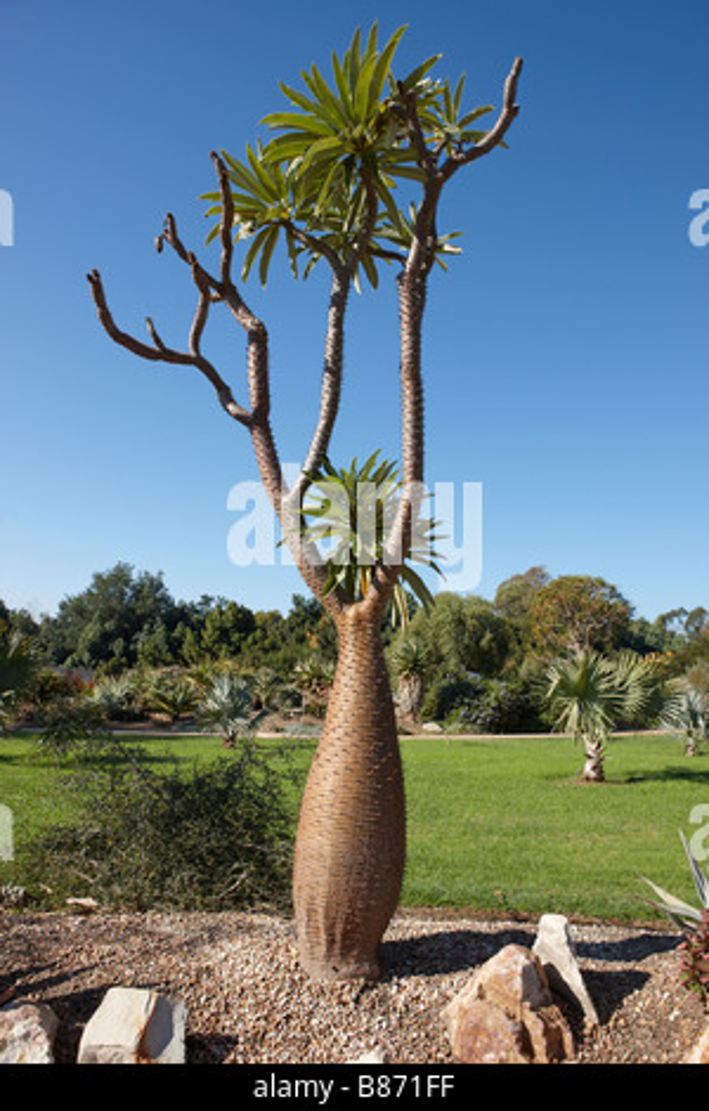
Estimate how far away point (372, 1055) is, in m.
3.295
